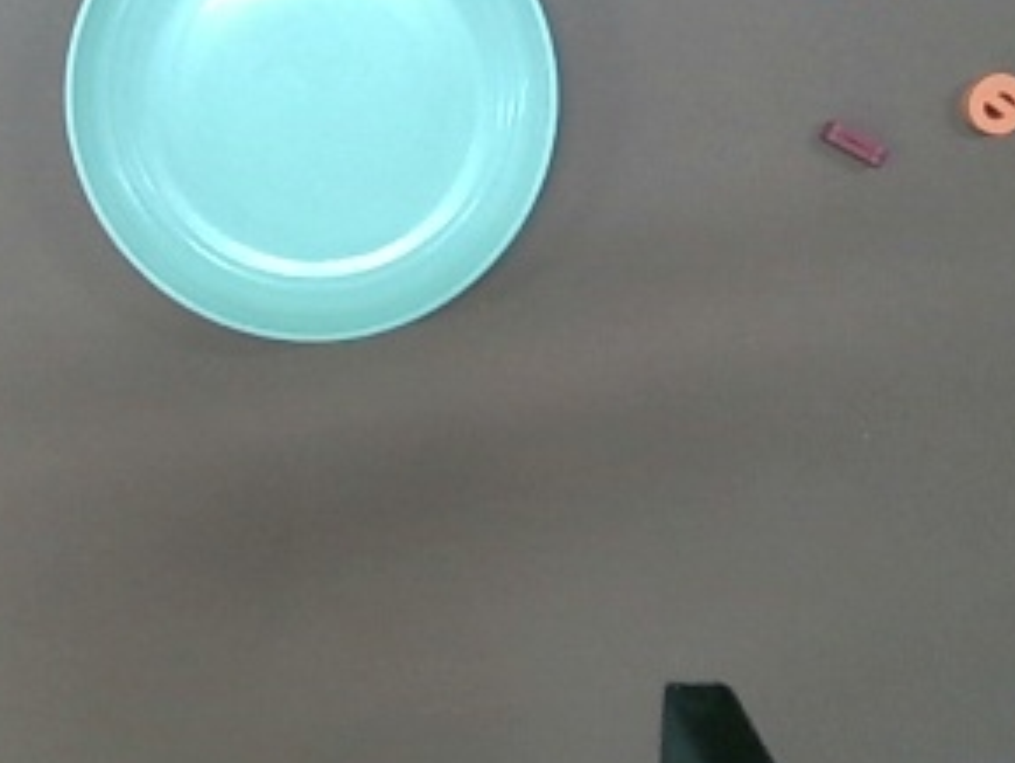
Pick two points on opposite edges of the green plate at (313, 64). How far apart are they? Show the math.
Actual size: about 19.6 cm
Edges: (68, 96), (554, 96)
Apparent size = 554 - 68 = 486 px
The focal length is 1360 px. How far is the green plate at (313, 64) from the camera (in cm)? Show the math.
Distance from the camera = focal length * actual size / apparent size = 1360 * 19.6 / 486 = 54.8 cm
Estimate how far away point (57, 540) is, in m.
0.595
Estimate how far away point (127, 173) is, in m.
0.557
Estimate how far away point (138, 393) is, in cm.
58.6
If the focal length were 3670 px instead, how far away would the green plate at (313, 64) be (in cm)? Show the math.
Distance from the camera = focal length * actual size / apparent size = 3670 * 19.6 / 486 = 148.0 cm
